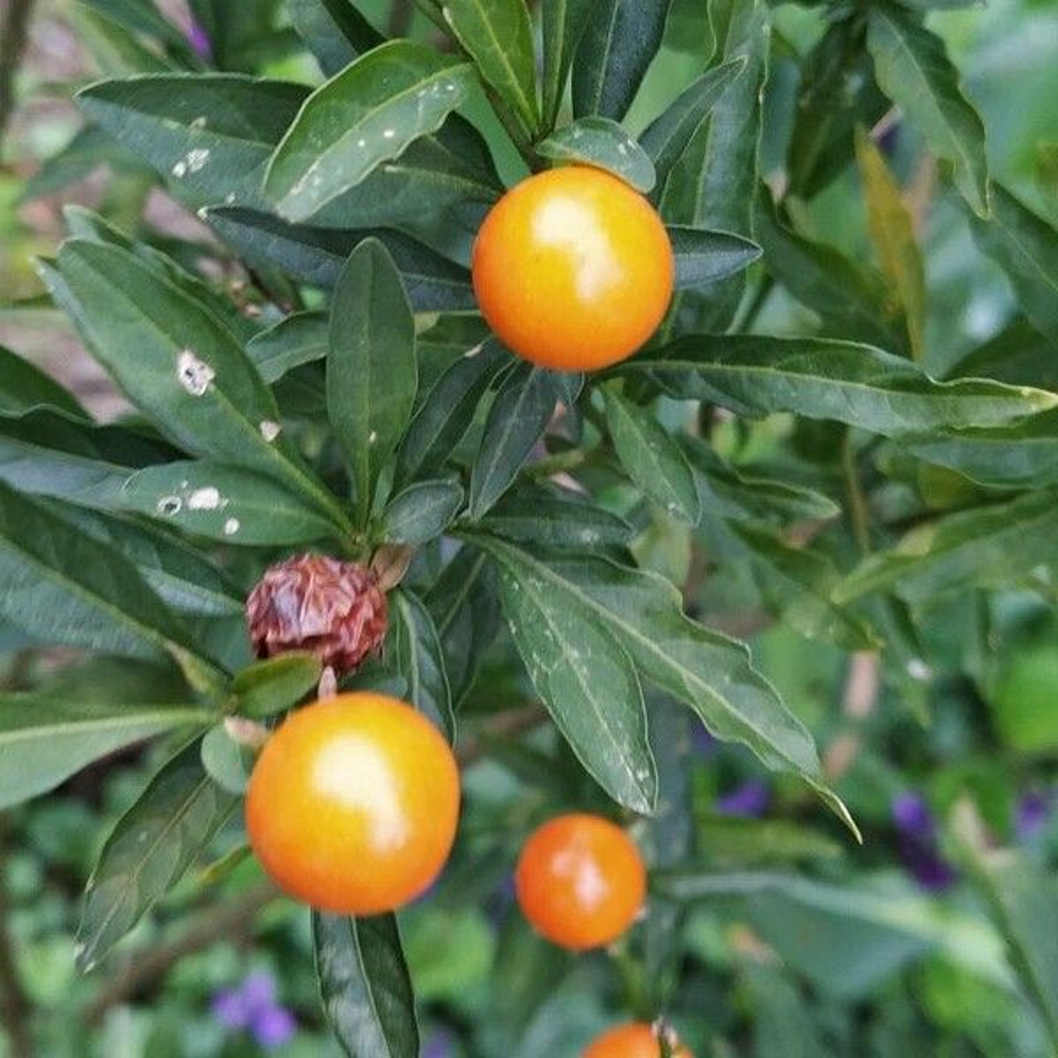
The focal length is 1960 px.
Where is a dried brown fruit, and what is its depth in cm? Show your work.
Location: (318, 610)
Edge pixels: (247, 605), (387, 618)
Apparent span = √((387 - 247)² + (618 - 605)²) = 141 px
True span ≈ 1.0 cm
Distance from the camera = focal length × true span / apparent span = 1960 × 1.0 / 141 = 13.9 cm
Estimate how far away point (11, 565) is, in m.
0.137
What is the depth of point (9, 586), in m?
0.138
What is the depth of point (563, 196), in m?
0.136
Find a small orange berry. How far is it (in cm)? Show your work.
Location: (355, 804)
Edge pixels: (323, 908), (385, 697)
Apparent span = √((385 - 323)² + (908 - 697)²) = 220 px
True span ≈ 1.4 cm
Distance from the camera = focal length × true span / apparent span = 1960 × 1.4 / 220 = 12.5 cm
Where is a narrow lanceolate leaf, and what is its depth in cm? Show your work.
Location: (676, 656)
Edge pixels: (475, 540), (856, 829)
Apparent span = √((856 - 475)² + (829 - 540)²) = 478 px
True span ≈ 3.7 cm
Distance from the camera = focal length × true span / apparent span = 1960 × 3.7 / 478 = 15.2 cm
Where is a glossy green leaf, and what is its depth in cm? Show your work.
Location: (369, 367)
Edge pixels: (365, 522), (372, 240)
Apparent span = √((372 - 365)² + (522 - 240)²) = 282 px
True span ≈ 2.1 cm
Distance from the camera = focal length × true span / apparent span = 1960 × 2.1 / 282 = 14.6 cm
